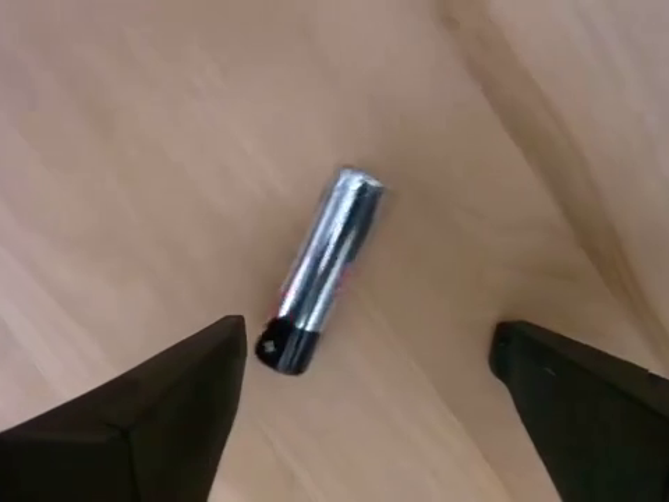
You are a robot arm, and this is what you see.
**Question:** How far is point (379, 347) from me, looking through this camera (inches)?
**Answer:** About 4.3 inches from the camera.

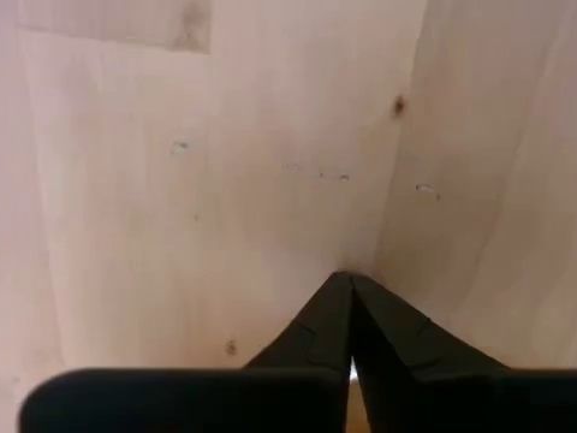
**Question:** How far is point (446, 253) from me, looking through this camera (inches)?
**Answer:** About 3.8 inches from the camera.

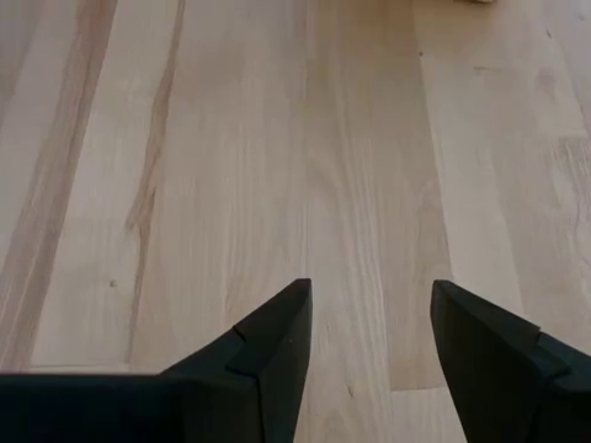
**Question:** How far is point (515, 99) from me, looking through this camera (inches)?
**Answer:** About 12.3 inches from the camera.

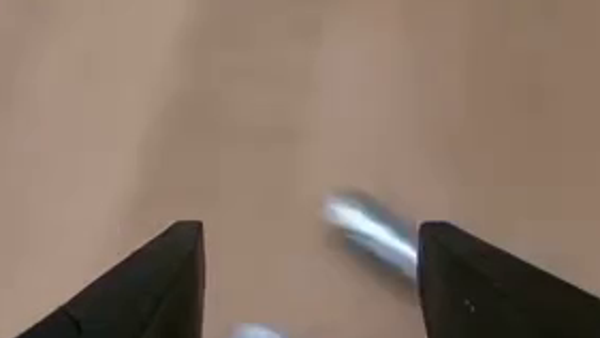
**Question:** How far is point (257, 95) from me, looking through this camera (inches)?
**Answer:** About 8.4 inches from the camera.

